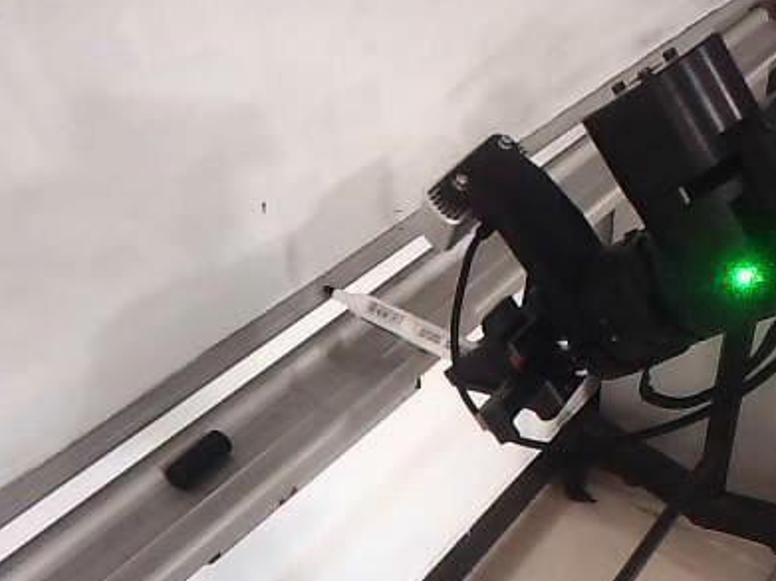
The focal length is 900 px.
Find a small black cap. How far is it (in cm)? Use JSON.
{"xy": [195, 457], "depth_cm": 44.9}
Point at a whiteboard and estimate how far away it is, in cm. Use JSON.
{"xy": [181, 102], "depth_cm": 39.4}
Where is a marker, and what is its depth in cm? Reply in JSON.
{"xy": [399, 320], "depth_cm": 51.4}
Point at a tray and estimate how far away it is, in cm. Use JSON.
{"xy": [122, 538], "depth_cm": 42.1}
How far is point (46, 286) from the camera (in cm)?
37.3
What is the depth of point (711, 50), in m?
0.324
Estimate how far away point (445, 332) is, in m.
0.505
